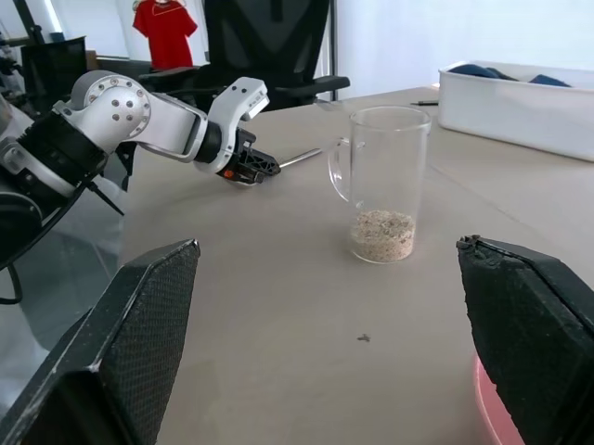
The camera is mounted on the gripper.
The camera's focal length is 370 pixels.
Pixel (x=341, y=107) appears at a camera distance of 0.690 meters.
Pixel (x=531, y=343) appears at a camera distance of 0.067 meters.
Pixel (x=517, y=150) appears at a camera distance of 0.499 meters.
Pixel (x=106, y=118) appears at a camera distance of 0.307 meters.
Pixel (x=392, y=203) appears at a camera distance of 0.294 meters.
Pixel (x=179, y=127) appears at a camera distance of 0.348 meters.
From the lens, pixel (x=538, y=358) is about 0.065 meters away.
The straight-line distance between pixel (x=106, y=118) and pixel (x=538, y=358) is 0.335 meters.
